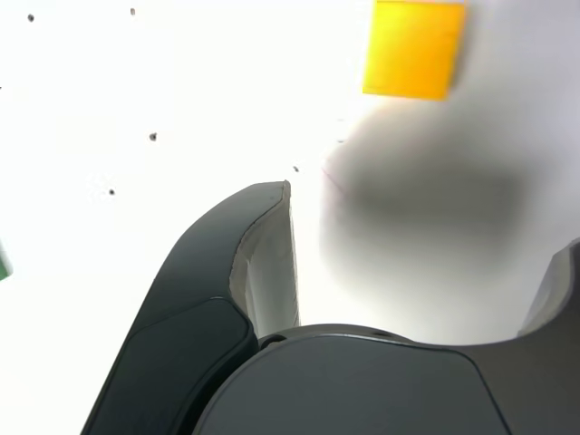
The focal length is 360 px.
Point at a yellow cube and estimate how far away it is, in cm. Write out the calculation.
Position in the image: (414, 48)
Edges: (367, 43), (458, 52)
Apparent size = sqrt((458 - 367)^2 + (52 - 43)^2) = 91 px
True size: about 4.2 cm
Distance = focal length * true size / apparent size = 360 * 4.2 / 91 = 16.6 cm
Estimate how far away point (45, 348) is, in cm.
34.0
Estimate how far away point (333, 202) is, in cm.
23.3
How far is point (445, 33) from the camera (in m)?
0.16
